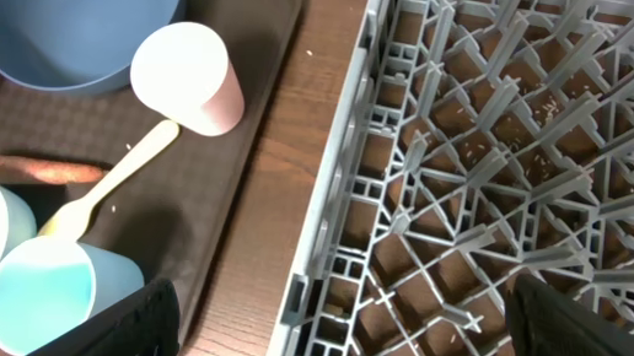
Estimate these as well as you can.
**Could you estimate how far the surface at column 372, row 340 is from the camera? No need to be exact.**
approximately 12 inches

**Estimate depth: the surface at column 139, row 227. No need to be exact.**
approximately 14 inches

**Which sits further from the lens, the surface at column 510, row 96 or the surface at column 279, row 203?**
the surface at column 279, row 203

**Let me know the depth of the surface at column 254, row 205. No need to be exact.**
approximately 14 inches

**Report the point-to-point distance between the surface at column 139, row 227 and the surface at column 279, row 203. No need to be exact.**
approximately 5 inches

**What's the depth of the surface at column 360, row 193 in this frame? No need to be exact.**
approximately 13 inches

